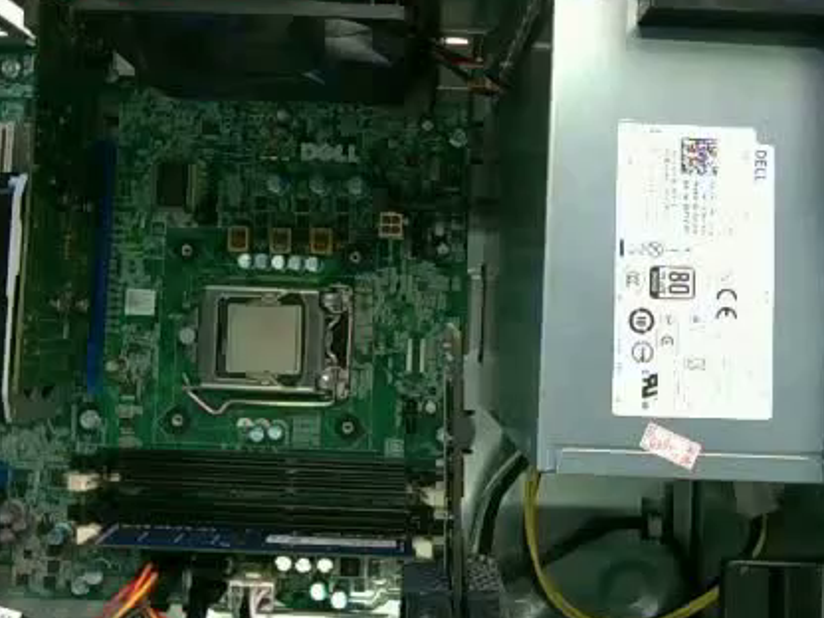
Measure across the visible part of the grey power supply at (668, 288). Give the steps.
Physical span: about 11.7 cm
Opposite edges: (660, 476), (680, 39)
Span in pixels = sqrt((680 - 660)^2 + (476 - 39)^2) = 437 px
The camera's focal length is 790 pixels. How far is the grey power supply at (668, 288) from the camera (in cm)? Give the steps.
Distance = focal length * physical span / span in pixels = 790 * 11.7 / 437 = 21.2 cm
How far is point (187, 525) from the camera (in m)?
0.337
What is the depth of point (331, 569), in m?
0.340
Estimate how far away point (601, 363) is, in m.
0.207
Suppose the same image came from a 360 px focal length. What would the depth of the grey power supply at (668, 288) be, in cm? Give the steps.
Distance = focal length * physical span / span in pixels = 360 * 11.7 / 437 = 9.6 cm
